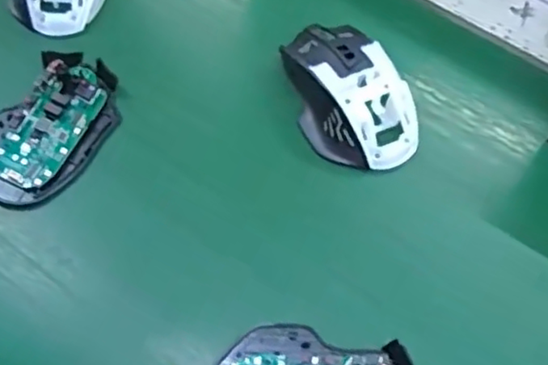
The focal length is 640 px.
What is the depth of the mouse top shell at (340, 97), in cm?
43.1
